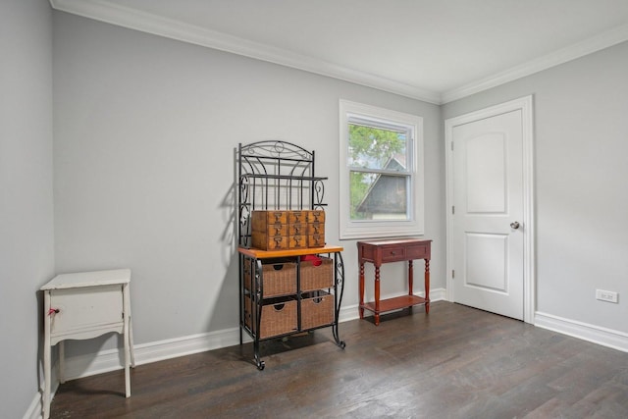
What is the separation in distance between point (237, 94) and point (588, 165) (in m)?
3.00

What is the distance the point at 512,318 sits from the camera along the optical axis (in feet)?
10.8

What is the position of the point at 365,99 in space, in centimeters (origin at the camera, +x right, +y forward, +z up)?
(54, 347, 116)

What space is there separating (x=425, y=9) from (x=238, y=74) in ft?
4.94

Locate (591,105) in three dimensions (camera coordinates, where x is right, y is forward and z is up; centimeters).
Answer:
(232, 276, 87)

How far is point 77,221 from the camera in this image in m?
2.19

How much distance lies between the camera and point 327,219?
10.5 feet

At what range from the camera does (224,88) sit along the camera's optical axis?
106 inches

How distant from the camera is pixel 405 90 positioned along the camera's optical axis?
12.2 ft

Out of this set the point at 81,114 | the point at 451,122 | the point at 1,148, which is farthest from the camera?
the point at 451,122

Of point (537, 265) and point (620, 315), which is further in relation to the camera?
point (537, 265)

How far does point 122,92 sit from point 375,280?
8.59 feet

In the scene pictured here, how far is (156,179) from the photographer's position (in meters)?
2.43

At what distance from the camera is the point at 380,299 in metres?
3.51

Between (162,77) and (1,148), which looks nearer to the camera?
(1,148)

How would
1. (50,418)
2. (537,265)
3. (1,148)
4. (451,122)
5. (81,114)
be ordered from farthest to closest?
(451,122) → (537,265) → (81,114) → (50,418) → (1,148)

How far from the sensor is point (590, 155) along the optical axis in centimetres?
276

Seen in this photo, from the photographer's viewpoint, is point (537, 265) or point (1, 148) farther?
point (537, 265)

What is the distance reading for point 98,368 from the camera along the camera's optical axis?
222cm

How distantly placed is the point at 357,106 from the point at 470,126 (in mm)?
1364

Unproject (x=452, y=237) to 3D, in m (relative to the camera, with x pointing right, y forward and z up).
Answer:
(1.65, 3.91, -0.34)

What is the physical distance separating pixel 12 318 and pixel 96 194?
100 cm

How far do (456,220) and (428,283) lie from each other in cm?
88
